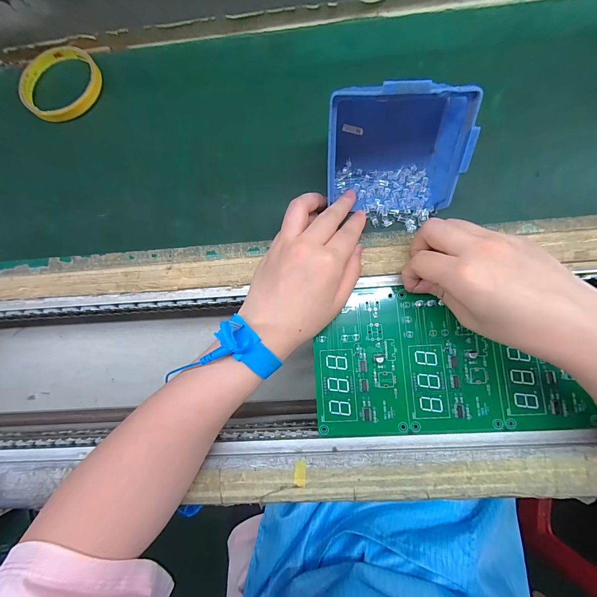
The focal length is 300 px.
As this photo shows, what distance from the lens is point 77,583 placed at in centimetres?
18.4

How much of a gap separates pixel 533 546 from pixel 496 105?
1.060 m

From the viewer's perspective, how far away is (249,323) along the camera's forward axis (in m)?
0.230

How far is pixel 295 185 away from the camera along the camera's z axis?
0.291m

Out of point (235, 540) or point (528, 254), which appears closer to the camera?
point (528, 254)

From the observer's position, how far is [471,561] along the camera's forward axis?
0.302m

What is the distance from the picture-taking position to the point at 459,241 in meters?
0.210

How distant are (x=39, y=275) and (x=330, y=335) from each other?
11.06 inches

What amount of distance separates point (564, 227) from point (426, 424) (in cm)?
20.6

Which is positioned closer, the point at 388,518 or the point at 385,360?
the point at 385,360

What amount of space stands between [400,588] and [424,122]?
1.393ft

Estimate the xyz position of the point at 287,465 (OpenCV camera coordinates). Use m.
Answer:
(-0.009, 0.138, 0.245)

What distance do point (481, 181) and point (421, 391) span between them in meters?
0.198

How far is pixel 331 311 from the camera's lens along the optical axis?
236 mm

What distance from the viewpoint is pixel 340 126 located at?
9.94 inches

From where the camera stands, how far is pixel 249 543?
0.390 meters

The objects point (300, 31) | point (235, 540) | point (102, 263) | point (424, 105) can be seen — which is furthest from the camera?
point (235, 540)

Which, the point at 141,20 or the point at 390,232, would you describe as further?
the point at 141,20

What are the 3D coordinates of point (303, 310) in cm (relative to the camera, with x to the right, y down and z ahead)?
(0.4, 0.9, 22.3)

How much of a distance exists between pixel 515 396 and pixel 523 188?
18.3 centimetres

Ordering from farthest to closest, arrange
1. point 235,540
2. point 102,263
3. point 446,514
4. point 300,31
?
1. point 235,540
2. point 446,514
3. point 300,31
4. point 102,263

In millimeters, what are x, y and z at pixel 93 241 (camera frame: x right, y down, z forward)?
(-202, -56, 293)

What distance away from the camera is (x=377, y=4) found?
0.295m
